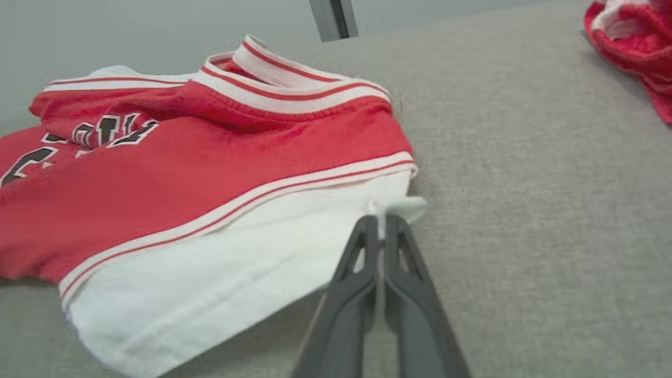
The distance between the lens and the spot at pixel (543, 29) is 26.6 centimetres.
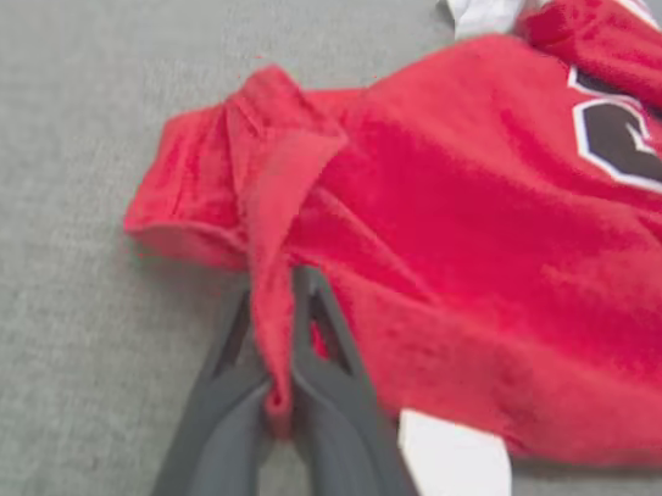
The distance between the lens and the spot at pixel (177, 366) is 13.3 centimetres.
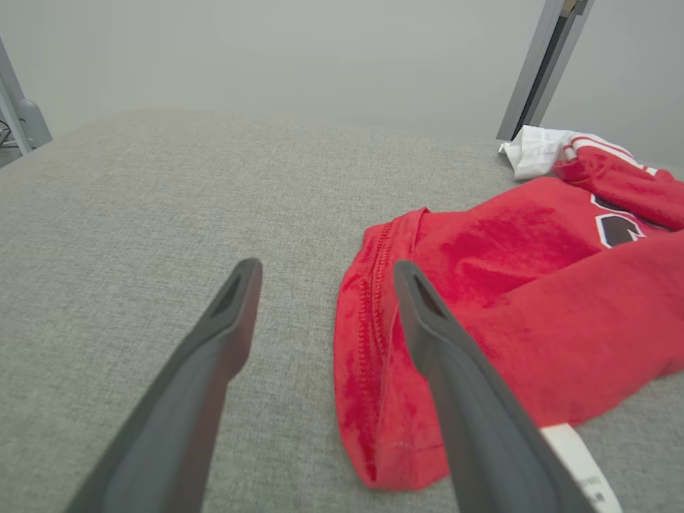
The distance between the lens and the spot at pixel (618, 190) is 22.1 centimetres.
